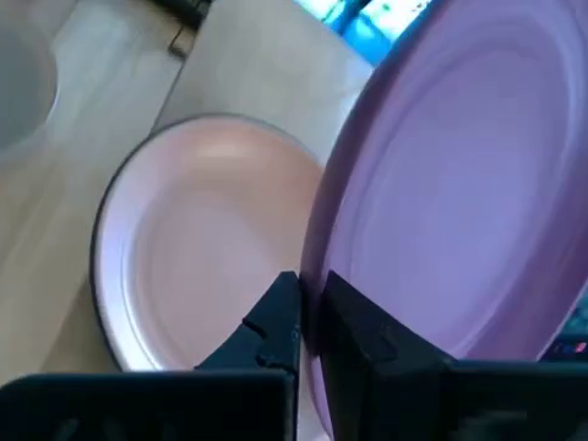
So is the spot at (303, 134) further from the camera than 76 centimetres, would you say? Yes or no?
No.
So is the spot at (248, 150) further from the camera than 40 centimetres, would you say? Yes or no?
No.
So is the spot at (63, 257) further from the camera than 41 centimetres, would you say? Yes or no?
No.
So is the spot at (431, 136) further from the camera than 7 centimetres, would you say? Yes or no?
Yes.
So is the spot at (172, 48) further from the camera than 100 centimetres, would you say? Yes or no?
No.
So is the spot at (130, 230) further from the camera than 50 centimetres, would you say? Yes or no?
No.
